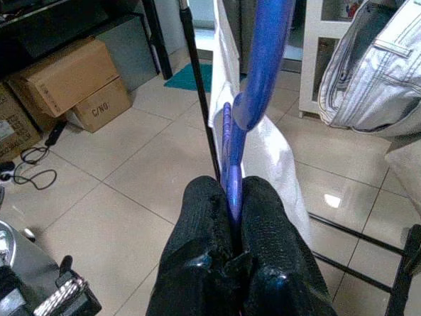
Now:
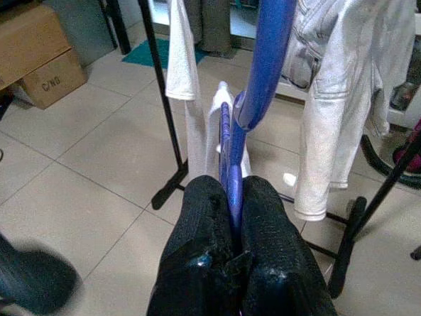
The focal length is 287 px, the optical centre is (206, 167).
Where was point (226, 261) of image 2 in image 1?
on the gripper
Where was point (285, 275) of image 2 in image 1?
on the gripper
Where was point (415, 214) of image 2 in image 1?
out of view
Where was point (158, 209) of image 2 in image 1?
hidden
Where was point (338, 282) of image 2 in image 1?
out of view
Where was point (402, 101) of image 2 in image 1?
out of view
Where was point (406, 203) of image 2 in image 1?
out of view
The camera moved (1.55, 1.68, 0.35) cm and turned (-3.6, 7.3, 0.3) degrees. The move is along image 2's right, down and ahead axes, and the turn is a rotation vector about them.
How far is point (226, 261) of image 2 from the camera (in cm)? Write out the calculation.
In image 1: it moves with the camera, so can't triangulate
Depth ≈ 6.2 cm
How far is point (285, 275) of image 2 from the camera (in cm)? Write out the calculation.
In image 1: it moves with the camera, so can't triangulate
Depth ≈ 5.7 cm
